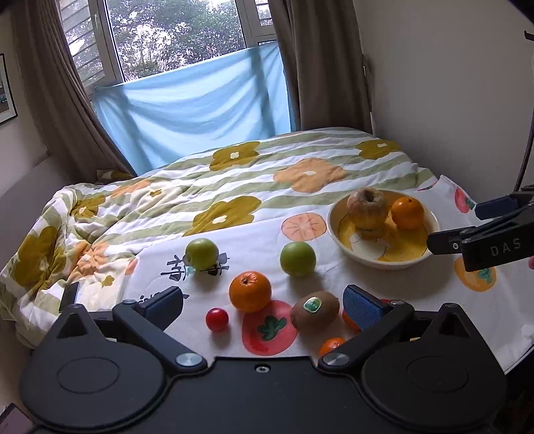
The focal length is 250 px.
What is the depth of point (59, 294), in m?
0.668
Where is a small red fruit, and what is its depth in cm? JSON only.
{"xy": [217, 319], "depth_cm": 30.7}
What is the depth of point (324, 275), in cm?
35.9
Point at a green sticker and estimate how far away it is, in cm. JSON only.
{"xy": [312, 304], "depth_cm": 28.2}
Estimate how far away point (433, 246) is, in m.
0.174
